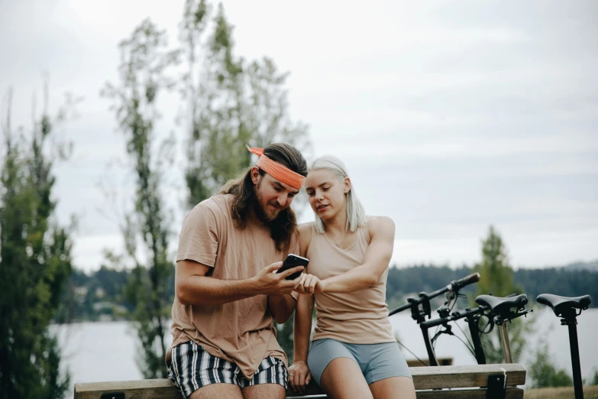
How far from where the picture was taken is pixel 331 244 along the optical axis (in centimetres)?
356

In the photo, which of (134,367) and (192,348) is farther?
(134,367)

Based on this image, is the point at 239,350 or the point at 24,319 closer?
the point at 239,350

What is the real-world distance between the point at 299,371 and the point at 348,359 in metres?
0.33

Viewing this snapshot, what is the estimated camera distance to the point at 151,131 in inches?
629

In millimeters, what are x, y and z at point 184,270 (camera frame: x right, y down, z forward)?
(-603, 372, 3021)

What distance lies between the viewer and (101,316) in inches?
636

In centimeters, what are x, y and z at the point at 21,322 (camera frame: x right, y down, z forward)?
(-650, 289, 1346)

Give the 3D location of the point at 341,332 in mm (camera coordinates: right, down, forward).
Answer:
(246, 777, 3365)

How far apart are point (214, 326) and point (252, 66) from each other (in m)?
14.1

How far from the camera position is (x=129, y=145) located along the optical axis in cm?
1579

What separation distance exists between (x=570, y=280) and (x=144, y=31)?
12.7 m

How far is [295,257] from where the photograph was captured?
9.76 ft

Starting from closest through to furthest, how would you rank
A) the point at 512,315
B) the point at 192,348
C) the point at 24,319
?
the point at 192,348 → the point at 512,315 → the point at 24,319

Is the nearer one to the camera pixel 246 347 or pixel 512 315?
pixel 246 347

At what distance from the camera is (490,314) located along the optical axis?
3998 mm

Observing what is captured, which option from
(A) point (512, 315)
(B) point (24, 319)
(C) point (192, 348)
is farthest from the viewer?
(B) point (24, 319)

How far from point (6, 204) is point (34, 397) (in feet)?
15.0

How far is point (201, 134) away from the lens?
1589 centimetres

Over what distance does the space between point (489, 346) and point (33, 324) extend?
1441 centimetres

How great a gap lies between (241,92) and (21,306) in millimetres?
7900

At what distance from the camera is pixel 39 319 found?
13875 millimetres

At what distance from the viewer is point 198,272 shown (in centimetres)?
303
